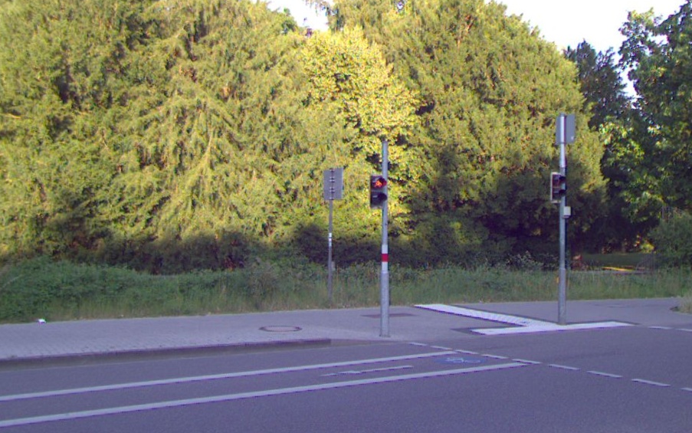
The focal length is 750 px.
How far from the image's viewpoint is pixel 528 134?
37744 millimetres

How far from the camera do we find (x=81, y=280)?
16.8 metres

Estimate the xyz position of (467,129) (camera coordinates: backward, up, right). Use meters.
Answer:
(-38.24, 4.27, 6.17)

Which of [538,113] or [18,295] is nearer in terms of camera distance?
[18,295]

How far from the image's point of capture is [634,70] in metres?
48.1

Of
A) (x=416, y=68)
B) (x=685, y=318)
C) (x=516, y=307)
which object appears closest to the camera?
(x=685, y=318)

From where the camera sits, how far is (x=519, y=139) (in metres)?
41.1

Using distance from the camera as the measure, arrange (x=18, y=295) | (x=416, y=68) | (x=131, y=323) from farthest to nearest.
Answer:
(x=416, y=68)
(x=18, y=295)
(x=131, y=323)

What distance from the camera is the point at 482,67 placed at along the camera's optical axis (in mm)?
40539

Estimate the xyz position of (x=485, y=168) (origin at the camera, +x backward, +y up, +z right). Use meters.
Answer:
(-36.57, 2.26, 6.77)

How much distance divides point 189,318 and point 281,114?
2060 cm

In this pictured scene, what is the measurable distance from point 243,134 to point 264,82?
278 cm

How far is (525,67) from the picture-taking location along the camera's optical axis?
129 ft

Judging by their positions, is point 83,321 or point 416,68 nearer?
point 83,321

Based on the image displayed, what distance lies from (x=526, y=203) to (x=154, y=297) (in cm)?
2696

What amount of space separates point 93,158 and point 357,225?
12278 millimetres

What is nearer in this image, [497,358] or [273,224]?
[497,358]

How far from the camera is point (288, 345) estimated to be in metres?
12.2

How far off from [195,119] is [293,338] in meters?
23.6

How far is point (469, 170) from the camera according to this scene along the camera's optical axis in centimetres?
3857

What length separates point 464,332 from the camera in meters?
14.0

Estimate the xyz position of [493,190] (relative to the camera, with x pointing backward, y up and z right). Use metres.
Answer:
(-37.31, 1.25, 7.30)

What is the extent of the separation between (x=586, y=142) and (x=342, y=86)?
43.6 ft
